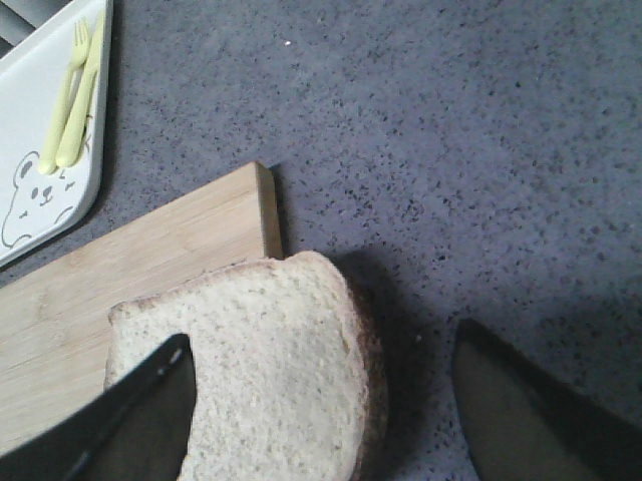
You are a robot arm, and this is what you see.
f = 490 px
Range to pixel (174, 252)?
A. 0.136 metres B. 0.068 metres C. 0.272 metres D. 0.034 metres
C.
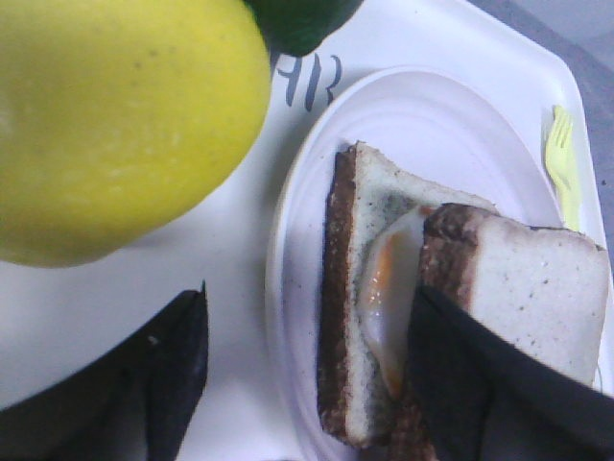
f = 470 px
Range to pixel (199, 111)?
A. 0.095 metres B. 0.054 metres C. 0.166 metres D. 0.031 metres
A.
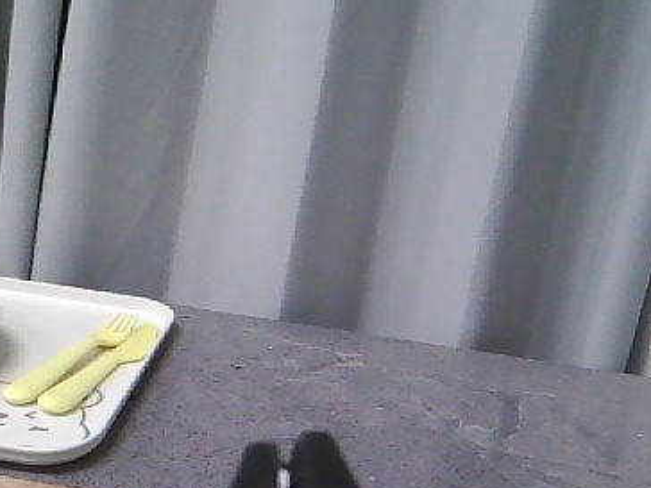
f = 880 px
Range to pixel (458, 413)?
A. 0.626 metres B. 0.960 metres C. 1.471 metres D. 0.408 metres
A.
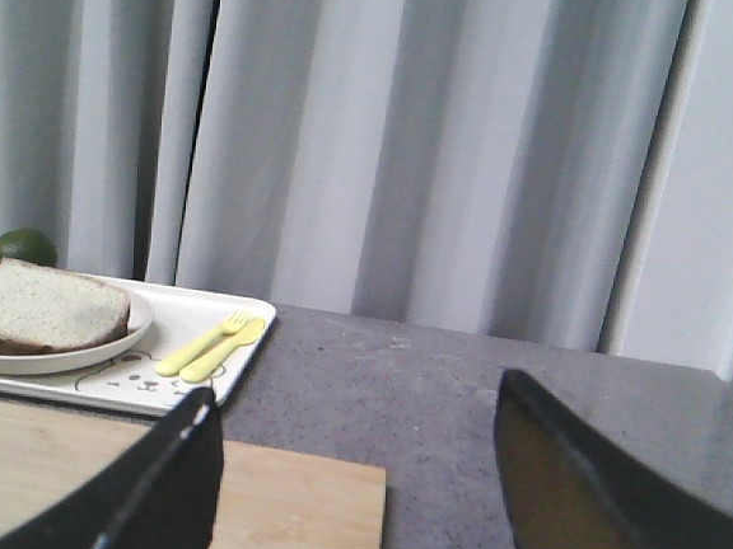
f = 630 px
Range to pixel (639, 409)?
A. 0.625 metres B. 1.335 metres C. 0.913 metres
A.
